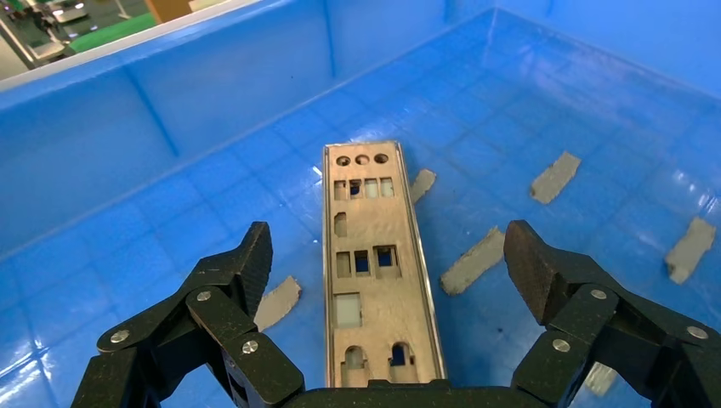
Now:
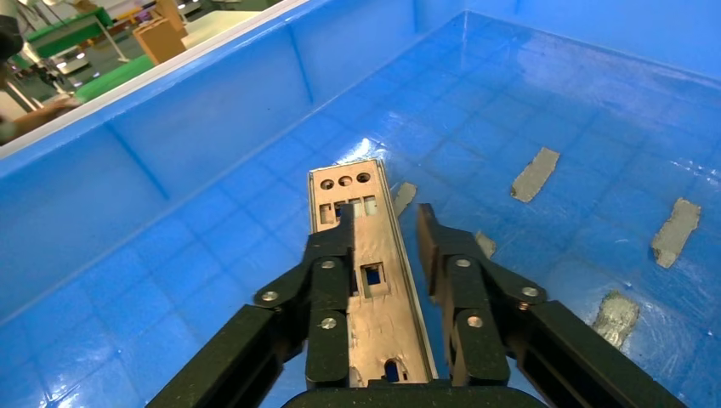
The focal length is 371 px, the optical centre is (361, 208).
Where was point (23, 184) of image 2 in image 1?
[31, 118]
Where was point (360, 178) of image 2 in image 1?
[377, 159]
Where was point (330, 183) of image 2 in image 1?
[346, 160]
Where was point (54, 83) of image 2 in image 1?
[49, 30]
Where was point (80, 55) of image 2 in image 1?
[79, 5]
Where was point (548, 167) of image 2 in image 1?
[569, 171]
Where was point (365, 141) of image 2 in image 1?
[385, 123]
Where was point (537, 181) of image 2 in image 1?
[557, 184]
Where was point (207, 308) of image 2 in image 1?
hidden
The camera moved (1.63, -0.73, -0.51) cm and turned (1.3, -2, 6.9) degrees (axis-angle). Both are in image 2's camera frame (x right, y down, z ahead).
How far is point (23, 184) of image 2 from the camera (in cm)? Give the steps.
In image 1: (31, 118)
Lens distortion: small
With the camera's turn undone = (31, 118) rotated by (-1.3, 2, -6.9) degrees = (47, 167)
Disparity in x = 47 − 23 = 24 px
Pixels from centre = 47 − 361 = -314 px
Depth = (focal length × move right − pixels from centre × move ahead) ÷ disparity = (371 × 1.63 − (-314) × (-0.51)) ÷ 24 = (604.73 − 160.14) ÷ 24 = 444.59 ÷ 24 = 18.5 cm
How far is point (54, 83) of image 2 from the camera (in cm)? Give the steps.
In image 1: (49, 30)
Lens distortion: small
With the camera's turn undone = (49, 30) rotated by (-1.3, 2, -6.9) degrees = (56, 81)
Disparity in x = 56 − 54 = 2 px, too small to triangulate
Depth ≈ 326.5 cm
